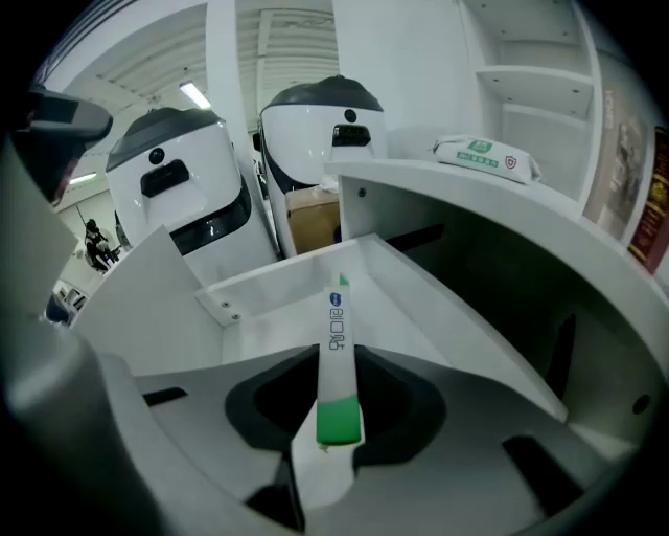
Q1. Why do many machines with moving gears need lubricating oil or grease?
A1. Lubrication reduces friction between the moving parts, which limits wear and heat.

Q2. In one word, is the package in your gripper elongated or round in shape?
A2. Elongated

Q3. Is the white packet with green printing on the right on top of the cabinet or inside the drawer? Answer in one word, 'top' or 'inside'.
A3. Top

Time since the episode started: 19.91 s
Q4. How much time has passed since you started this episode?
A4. 19.91 seconds

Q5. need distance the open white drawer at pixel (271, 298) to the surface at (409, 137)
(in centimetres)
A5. I get 95.2 cm.

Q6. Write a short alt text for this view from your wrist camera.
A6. A gripper holds a slim white and green package in front of an open white drawer, with two white machines with dark tops behind.

